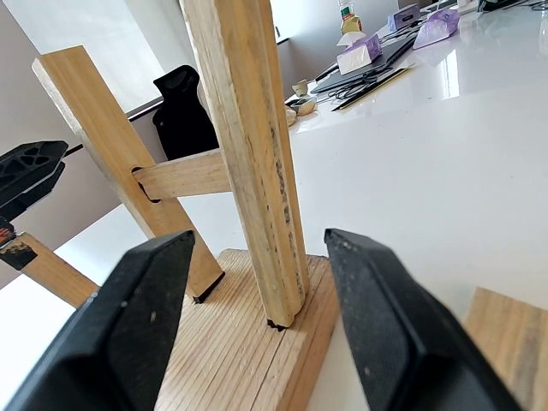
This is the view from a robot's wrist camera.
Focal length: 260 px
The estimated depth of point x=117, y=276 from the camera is 6.8 cm.
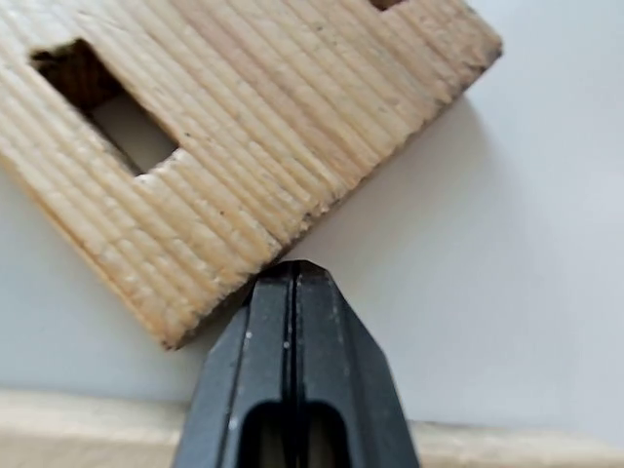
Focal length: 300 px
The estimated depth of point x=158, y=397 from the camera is 8.0 cm.
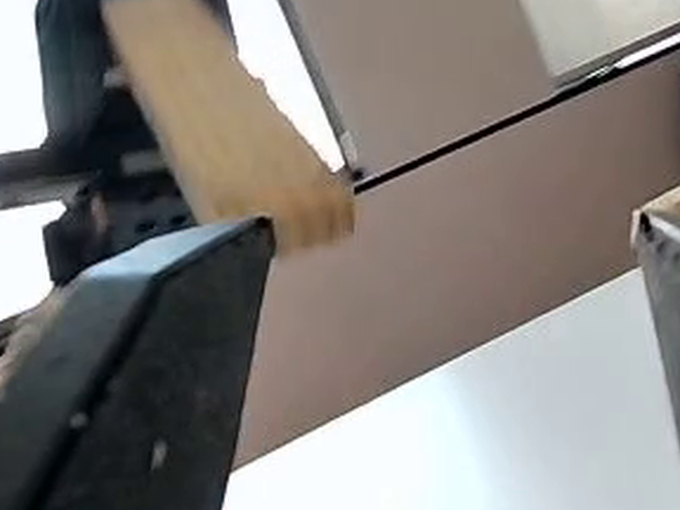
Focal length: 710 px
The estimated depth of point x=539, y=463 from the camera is 57.1 cm.
